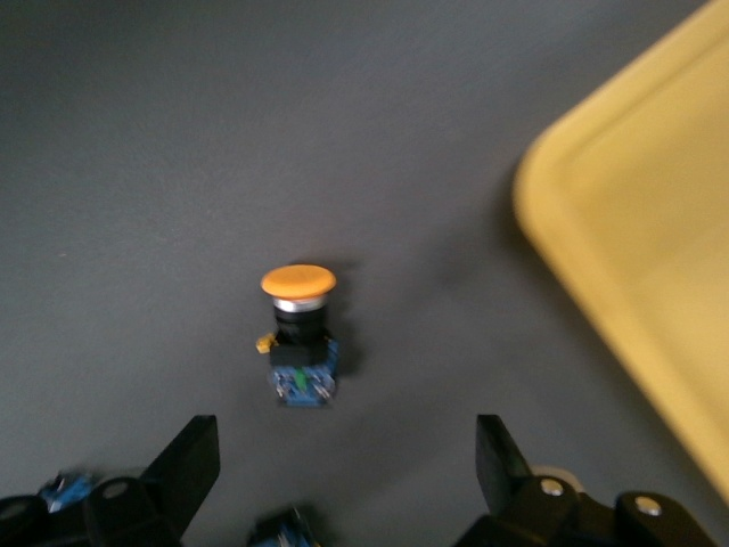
Distance, the spot at column 137, row 274 to the spot at column 180, row 486, in centimetres? -> Best guess: 17 centimeters.
How far into the scene is the spot at column 255, row 415, counting from the camera, in centimetres? -> That's 28 centimeters.
Give me the direct distance from the spot at column 478, row 179 to the spot at column 2, row 329. Answer in centimetres. -> 31 centimeters
Estimate how far from the lens the spot at column 478, row 179 is. Answer in centimetres. -> I'd estimate 24 centimeters.
What's the distance between the spot at column 255, row 415 and the spot at column 358, row 441, in centimetres? -> Roughly 7 centimeters in a straight line.
Of the two, the spot at column 358, row 441 and the spot at column 180, row 486, which one is farther back? -> The spot at column 358, row 441 lies farther out.
From this vantage point, how far off is the spot at column 556, row 340, in centimetres? -> Roughly 26 centimeters.
The spot at column 2, row 329 is how far from the camera, in centimetres? -> The spot at column 2, row 329 sits about 28 centimeters away.
